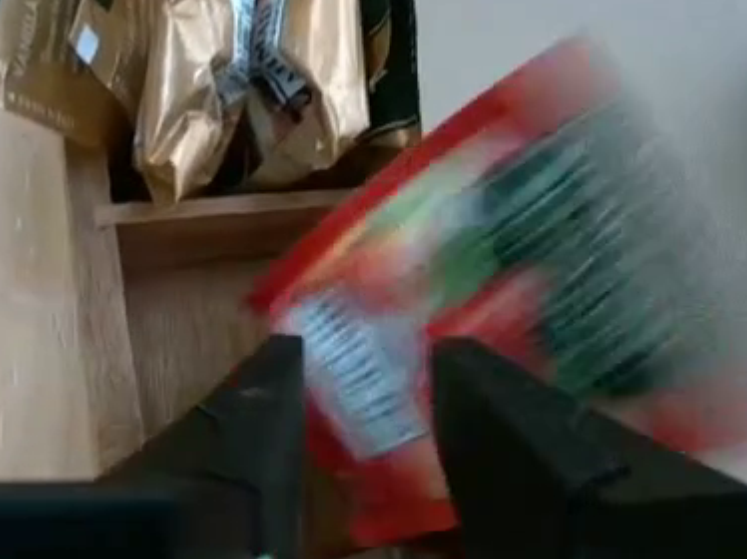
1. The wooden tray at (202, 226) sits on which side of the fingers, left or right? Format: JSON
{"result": "left"}
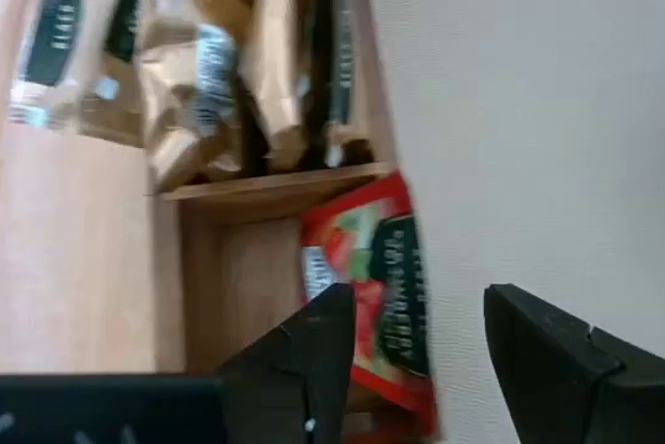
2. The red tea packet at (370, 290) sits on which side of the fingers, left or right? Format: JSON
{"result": "left"}
